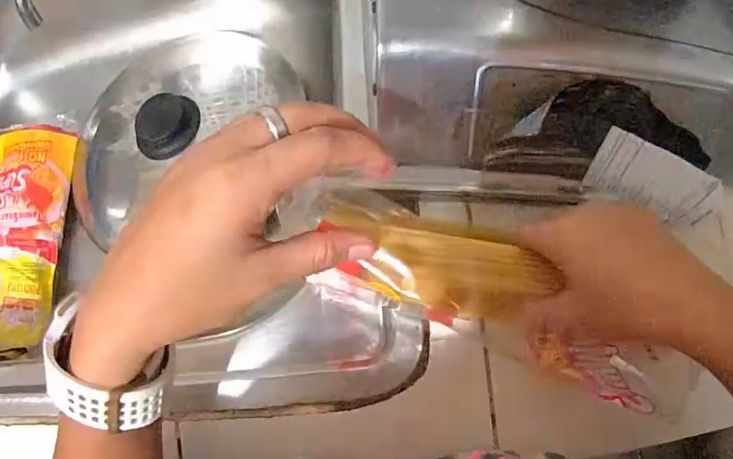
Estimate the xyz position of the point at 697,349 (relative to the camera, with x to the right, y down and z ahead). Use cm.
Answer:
(15.5, 5.2, 19.8)

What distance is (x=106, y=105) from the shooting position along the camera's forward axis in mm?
521

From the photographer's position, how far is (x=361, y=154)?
0.632ft

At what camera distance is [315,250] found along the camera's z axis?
19.7 centimetres

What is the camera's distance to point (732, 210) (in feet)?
1.074

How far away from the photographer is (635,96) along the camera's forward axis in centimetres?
27.9

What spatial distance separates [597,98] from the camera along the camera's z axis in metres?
0.280

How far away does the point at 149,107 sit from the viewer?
0.444 meters

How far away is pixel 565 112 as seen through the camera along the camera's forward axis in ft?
0.936

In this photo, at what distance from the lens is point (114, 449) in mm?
195

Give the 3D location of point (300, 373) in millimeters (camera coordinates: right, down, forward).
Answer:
(-42, 87, 302)
